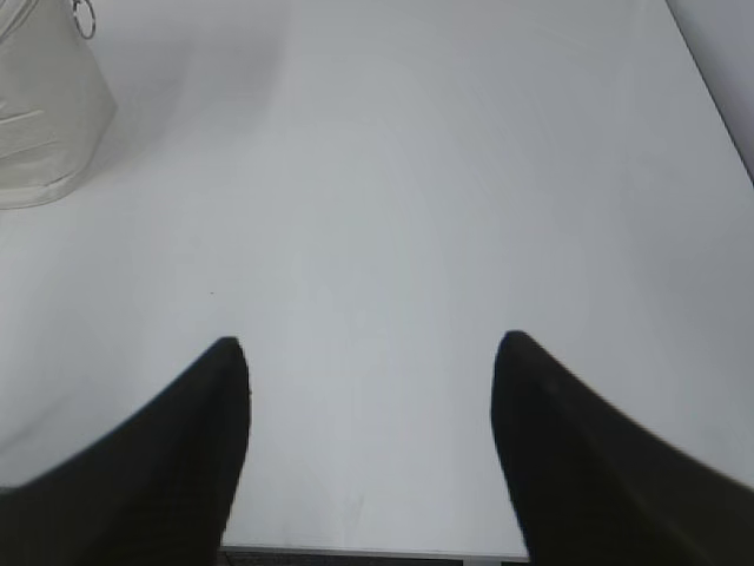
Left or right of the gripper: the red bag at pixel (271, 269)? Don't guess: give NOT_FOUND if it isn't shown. NOT_FOUND
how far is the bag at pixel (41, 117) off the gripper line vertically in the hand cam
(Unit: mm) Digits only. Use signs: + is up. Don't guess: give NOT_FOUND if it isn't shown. +2
